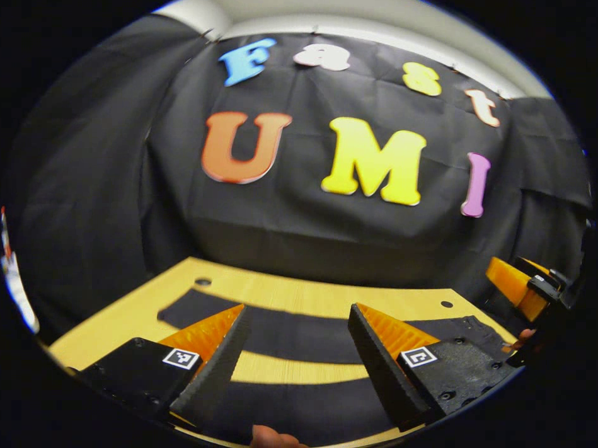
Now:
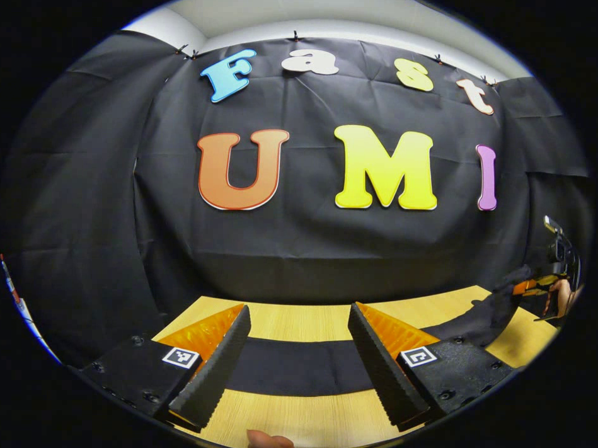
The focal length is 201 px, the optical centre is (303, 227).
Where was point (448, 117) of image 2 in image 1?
[448, 122]
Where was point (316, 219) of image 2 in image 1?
[302, 199]
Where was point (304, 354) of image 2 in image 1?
[268, 317]
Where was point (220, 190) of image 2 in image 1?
[221, 163]
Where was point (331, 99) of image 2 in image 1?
[334, 93]
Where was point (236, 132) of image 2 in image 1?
[244, 112]
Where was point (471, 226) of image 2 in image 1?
[451, 228]
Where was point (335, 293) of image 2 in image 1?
[310, 269]
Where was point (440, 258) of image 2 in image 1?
[416, 252]
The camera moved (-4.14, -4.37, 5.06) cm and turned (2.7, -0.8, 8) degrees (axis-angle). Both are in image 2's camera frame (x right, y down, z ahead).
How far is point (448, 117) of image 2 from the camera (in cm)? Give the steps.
Match in image 1: (448, 122)
Lens distortion: too large to triangulate
Depth by eye ≈ 49.5 cm
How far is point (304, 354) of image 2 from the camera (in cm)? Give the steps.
Match in image 1: (268, 317)
Lens distortion: too large to triangulate
Depth by eye ≈ 33.8 cm
